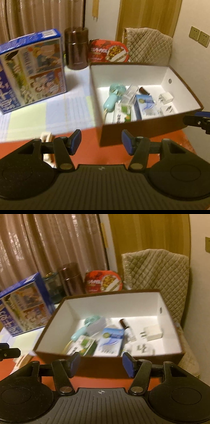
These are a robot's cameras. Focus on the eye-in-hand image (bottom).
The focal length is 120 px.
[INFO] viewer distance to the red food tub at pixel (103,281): 56.9 centimetres
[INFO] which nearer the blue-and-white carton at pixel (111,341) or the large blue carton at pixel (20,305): The blue-and-white carton
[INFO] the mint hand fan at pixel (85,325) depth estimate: 41.9 centimetres
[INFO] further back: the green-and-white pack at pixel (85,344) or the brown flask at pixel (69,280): The brown flask
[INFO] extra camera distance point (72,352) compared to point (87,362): 10.7 centimetres
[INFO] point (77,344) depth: 36.2 centimetres
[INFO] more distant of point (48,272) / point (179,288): Point (48,272)
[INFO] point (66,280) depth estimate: 54.6 centimetres
